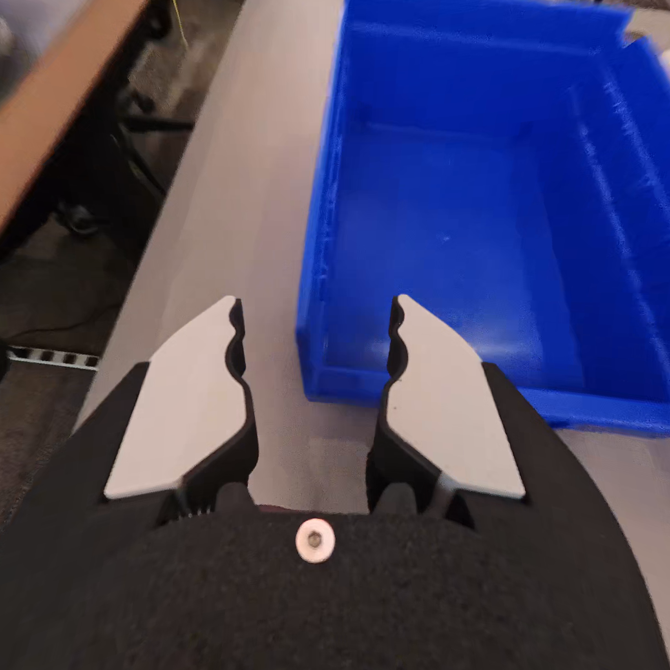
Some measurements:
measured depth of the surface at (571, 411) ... 0.17 m
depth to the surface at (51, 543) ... 0.05 m
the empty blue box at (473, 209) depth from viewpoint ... 0.28 m
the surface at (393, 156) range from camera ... 0.30 m
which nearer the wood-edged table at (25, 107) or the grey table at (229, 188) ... The wood-edged table
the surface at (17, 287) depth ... 0.94 m
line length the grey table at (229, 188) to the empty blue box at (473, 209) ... 0.22 m
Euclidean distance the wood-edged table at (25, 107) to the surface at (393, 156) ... 0.27 m
